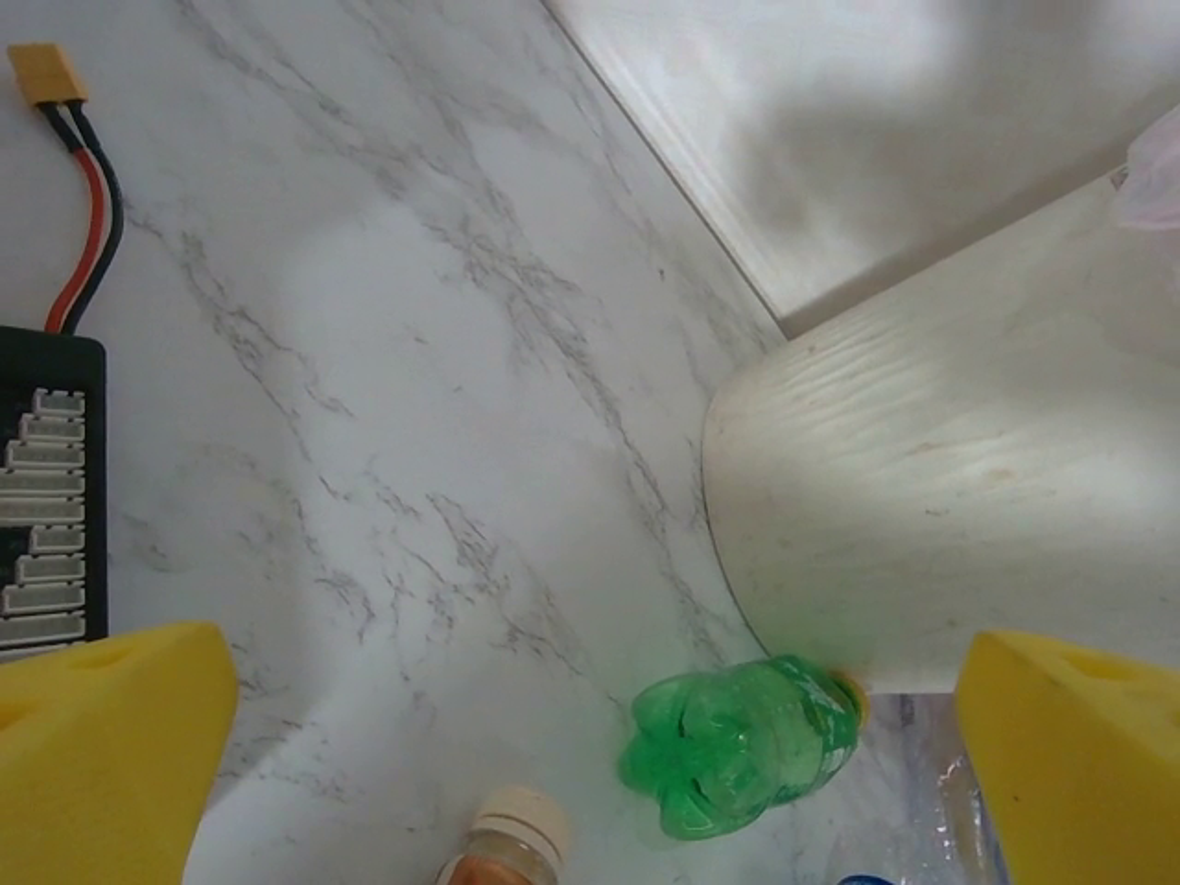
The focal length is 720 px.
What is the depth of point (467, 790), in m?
0.248
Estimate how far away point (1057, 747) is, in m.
0.076
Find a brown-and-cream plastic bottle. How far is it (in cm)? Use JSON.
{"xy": [519, 837], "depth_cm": 22.2}
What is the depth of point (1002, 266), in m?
0.325
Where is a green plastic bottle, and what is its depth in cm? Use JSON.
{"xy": [734, 742], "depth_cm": 27.4}
